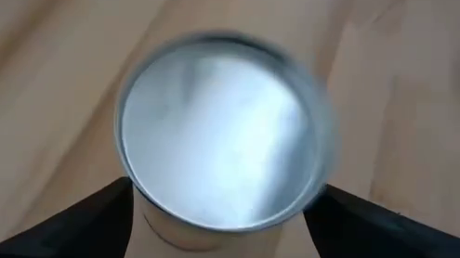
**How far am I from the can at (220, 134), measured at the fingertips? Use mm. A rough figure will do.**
26 mm.

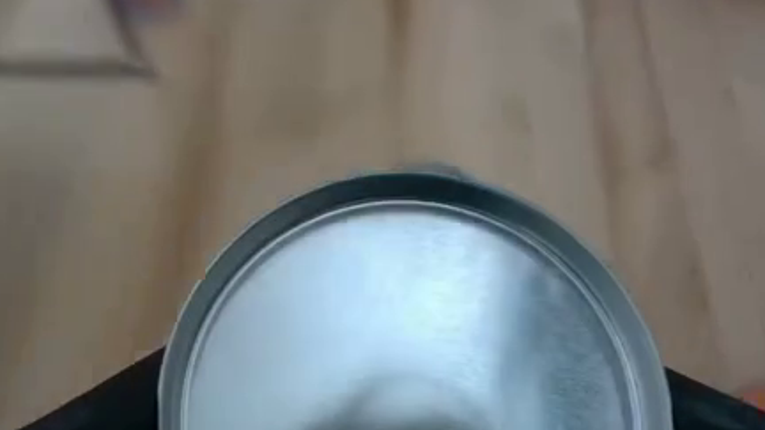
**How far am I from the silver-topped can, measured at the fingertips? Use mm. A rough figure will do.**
27 mm.

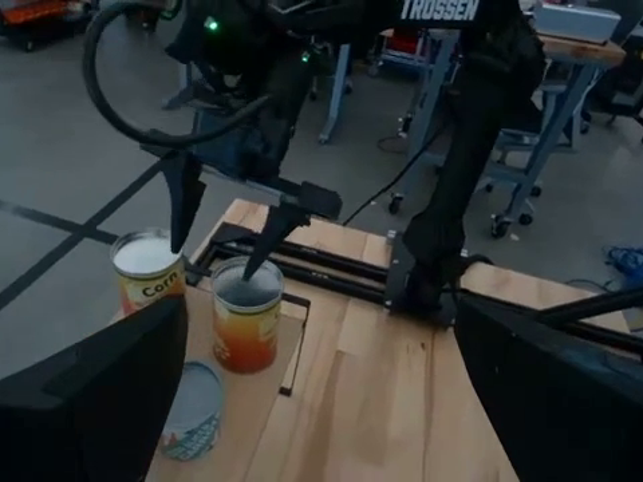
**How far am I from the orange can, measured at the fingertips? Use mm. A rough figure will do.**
278 mm.

